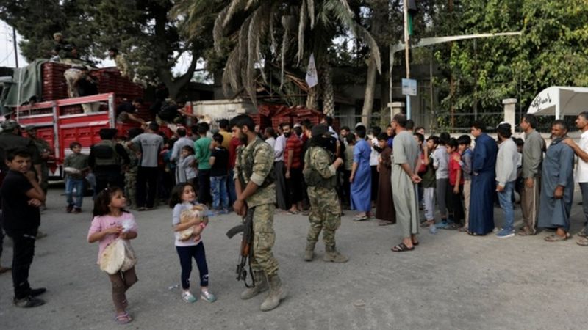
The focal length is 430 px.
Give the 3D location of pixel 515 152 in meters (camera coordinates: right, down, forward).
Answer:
(3.06, -0.17, 5.96)

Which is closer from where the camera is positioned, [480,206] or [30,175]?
[30,175]

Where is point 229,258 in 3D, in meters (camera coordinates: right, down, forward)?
(-0.81, 1.18, 5.42)

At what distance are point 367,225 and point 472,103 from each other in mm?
10436

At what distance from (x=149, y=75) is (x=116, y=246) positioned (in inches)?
638

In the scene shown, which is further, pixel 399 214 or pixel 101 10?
pixel 101 10

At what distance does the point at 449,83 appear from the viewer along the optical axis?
16.5 meters

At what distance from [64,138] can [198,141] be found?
4342 mm

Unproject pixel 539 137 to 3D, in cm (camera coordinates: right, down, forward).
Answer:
(341, -38, 600)

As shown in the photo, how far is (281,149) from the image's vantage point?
8047 millimetres

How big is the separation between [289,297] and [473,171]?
3.53 metres

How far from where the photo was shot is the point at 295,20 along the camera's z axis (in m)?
14.2

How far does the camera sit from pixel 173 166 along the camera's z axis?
29.1ft

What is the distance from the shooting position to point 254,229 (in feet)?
13.0

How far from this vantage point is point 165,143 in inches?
362

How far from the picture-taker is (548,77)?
1402cm

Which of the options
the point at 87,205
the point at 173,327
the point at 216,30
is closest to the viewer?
the point at 173,327

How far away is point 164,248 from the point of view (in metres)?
5.98

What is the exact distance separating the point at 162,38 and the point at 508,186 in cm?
1716

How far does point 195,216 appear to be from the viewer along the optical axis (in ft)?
13.2

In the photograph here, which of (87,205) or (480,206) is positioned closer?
(480,206)

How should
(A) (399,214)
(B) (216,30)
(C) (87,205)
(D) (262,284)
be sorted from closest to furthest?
(D) (262,284) < (A) (399,214) < (C) (87,205) < (B) (216,30)

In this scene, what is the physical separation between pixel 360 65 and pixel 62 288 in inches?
654
